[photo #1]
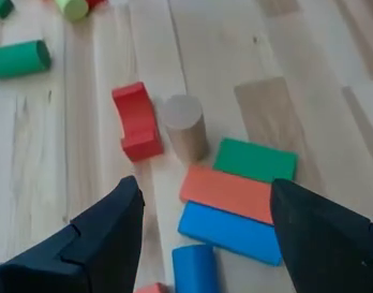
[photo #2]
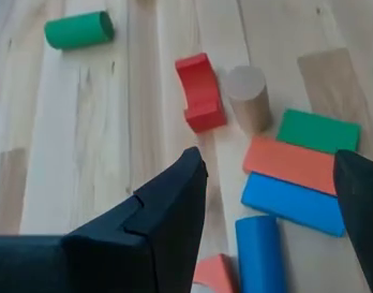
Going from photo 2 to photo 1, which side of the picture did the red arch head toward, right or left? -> left
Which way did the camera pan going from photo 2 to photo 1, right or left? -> right
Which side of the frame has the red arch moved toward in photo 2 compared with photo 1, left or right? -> right
